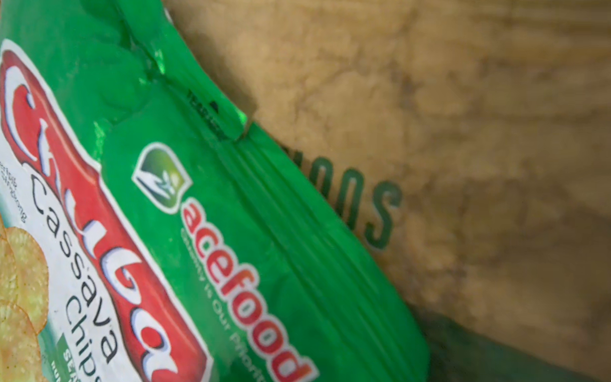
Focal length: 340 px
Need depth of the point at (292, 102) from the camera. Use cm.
About 7.6 centimeters.

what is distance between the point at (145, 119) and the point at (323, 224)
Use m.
About 0.051 meters.

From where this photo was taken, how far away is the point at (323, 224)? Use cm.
About 7.2 centimeters.

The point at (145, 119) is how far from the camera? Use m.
About 0.081 meters.

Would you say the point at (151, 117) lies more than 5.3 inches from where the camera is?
No.

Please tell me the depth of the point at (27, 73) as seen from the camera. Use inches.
About 4.1 inches.

